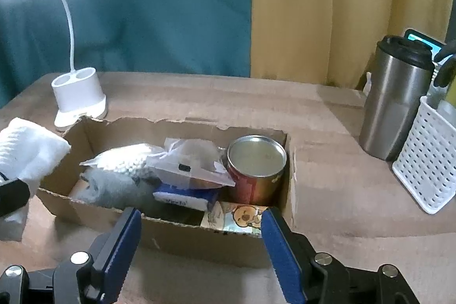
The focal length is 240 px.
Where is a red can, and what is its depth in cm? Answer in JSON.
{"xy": [255, 173], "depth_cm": 20.2}
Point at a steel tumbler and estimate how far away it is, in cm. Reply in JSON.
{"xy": [396, 97], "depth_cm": 22.4}
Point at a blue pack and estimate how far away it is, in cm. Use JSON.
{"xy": [185, 198], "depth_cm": 21.5}
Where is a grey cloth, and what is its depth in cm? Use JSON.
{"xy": [118, 188], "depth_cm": 19.2}
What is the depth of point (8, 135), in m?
0.133
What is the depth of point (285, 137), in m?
0.240
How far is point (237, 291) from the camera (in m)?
0.184
